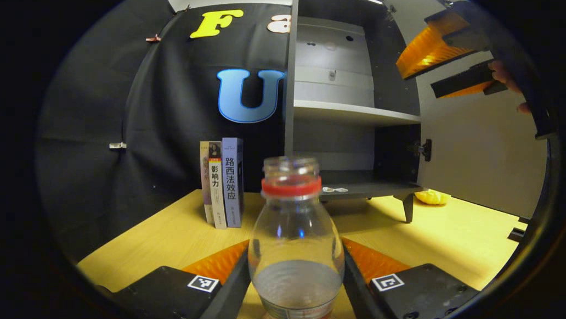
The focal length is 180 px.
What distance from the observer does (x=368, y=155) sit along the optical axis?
2.009 feet

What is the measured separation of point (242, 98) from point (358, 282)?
81.7 centimetres

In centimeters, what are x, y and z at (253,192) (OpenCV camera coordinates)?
(-13.8, 17.4, 79.6)

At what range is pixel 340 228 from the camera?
1.401ft

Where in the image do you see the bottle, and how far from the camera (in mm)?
[295, 248], 85 mm

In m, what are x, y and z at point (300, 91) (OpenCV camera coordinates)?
(0.064, -0.284, 0.605)

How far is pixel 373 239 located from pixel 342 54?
0.77 meters

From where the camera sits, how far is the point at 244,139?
2.512 feet

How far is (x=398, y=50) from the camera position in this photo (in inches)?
14.89

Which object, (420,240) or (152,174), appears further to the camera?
(152,174)

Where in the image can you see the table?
(455, 237)

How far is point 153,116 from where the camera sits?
0.68 metres

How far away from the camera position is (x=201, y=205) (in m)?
0.57

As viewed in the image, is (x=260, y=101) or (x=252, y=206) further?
(x=260, y=101)

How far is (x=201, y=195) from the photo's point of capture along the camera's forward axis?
0.68 m

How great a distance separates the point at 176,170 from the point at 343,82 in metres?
0.86

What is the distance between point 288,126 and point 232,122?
49.1 cm

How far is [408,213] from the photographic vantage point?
1.283ft

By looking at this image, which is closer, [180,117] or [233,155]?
[233,155]
